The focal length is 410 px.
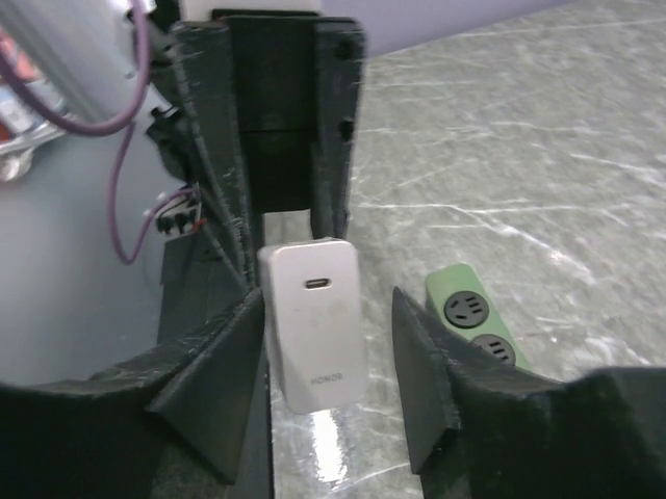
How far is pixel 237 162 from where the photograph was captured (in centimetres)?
17.1

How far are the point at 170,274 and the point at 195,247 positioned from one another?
42 millimetres

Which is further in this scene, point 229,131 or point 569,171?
point 569,171

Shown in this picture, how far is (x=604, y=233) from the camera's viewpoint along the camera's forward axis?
396 millimetres

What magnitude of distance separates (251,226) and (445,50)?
22.89 inches

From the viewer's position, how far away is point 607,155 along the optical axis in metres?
0.450

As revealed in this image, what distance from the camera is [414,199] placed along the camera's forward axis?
1.550 feet

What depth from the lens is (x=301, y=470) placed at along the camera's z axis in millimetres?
331

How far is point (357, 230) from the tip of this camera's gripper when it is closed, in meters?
0.317

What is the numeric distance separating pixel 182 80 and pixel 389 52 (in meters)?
0.583

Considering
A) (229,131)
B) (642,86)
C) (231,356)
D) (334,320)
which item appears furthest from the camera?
(642,86)

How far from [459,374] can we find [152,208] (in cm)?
56.4

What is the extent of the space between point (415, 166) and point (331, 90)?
34.2 centimetres

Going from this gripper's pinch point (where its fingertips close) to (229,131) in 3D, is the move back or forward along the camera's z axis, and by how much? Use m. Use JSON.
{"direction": "forward", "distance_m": 0.020}

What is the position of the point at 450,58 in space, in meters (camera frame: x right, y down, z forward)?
(0.166, -0.287, 0.619)

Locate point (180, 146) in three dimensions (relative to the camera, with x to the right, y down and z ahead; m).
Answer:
(-0.157, -0.099, 0.400)

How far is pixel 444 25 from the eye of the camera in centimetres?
69.0

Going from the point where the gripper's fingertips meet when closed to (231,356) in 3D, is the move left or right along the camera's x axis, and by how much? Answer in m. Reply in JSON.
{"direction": "left", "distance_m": 0.021}

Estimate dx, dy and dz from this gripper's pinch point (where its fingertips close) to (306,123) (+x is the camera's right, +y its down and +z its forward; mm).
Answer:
(-11, -79, 50)

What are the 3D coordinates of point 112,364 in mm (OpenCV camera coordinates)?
(-239, 123, 425)

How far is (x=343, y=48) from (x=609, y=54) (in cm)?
55.2

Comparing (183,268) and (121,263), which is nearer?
(183,268)

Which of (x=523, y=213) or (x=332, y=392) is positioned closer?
(x=332, y=392)

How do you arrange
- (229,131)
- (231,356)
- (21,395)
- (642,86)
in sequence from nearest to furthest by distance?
(21,395) → (231,356) → (229,131) → (642,86)

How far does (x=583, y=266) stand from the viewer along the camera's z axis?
1.249 ft

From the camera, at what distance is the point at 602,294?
0.362m

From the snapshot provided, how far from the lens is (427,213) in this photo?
456mm
